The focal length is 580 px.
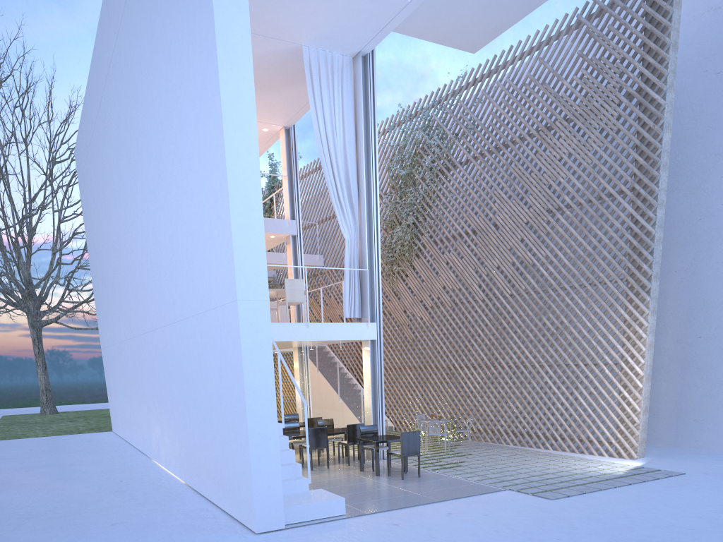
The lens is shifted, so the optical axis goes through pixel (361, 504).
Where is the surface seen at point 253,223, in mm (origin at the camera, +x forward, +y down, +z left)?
(3247, -1572, 606)

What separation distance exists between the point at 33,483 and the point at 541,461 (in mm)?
4941

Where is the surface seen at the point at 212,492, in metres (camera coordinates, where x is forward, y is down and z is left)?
(4.44, -0.09, 1.14)

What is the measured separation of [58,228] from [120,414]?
8385 millimetres

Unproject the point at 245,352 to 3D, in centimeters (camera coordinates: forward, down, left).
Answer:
(337, -88, 67)

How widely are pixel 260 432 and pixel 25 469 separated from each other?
4251 millimetres

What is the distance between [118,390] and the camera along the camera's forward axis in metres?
8.59

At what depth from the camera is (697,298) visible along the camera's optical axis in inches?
231

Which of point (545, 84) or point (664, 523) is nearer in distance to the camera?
point (664, 523)

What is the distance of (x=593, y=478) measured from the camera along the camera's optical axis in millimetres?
4860

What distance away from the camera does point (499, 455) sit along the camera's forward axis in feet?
20.2

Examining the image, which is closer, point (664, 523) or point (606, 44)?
point (664, 523)

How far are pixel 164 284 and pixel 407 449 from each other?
2458 mm

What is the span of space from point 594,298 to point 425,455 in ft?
9.54

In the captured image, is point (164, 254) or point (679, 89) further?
point (679, 89)

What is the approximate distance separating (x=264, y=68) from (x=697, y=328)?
4940 millimetres

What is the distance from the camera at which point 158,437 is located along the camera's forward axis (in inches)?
243

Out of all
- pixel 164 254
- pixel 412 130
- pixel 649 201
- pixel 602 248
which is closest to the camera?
pixel 164 254

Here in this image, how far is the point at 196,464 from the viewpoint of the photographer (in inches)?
189

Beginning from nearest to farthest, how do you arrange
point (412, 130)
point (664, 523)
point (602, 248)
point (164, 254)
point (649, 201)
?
1. point (664, 523)
2. point (164, 254)
3. point (649, 201)
4. point (602, 248)
5. point (412, 130)

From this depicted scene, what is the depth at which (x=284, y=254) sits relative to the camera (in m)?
9.13

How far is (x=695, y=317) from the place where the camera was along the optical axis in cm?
593

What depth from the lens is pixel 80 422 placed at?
1218 cm
